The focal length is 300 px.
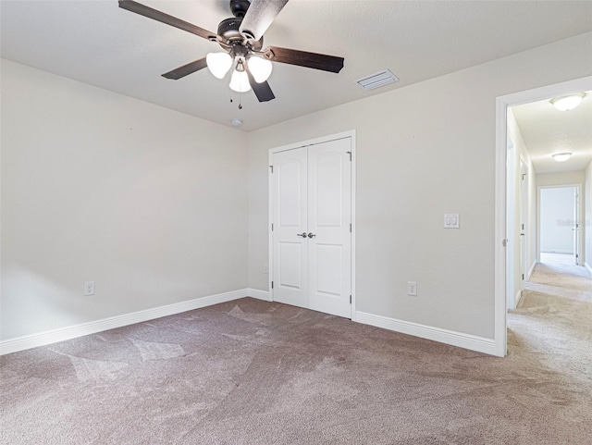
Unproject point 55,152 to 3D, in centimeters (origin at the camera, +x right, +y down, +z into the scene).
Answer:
(-219, -64, 274)

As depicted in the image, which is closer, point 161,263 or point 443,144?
point 443,144

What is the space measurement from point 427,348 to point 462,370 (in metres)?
0.40

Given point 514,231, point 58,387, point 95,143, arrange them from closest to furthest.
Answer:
point 58,387, point 95,143, point 514,231

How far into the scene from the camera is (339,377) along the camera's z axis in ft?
6.97

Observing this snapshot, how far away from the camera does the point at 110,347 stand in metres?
2.61

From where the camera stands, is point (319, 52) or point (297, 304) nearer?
point (319, 52)

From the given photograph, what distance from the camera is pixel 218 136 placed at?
161 inches

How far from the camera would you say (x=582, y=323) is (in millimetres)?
3227

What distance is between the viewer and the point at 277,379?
2092 mm

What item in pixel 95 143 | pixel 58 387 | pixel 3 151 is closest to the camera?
pixel 58 387

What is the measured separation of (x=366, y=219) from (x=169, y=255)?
2.31m

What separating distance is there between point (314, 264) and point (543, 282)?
4.57m

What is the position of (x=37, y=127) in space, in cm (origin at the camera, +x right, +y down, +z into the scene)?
(-227, -84, 264)

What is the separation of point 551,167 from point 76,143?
942 cm

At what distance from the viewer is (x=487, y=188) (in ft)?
8.32

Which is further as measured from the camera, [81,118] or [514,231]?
[514,231]

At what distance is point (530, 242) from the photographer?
6.30 metres

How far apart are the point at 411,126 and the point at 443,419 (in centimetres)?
243

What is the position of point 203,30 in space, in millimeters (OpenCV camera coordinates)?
(-502, -1045, 1646)

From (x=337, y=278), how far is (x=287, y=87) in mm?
2132

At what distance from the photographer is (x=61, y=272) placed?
2.77m

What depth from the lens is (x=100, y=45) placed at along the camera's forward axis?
227 centimetres
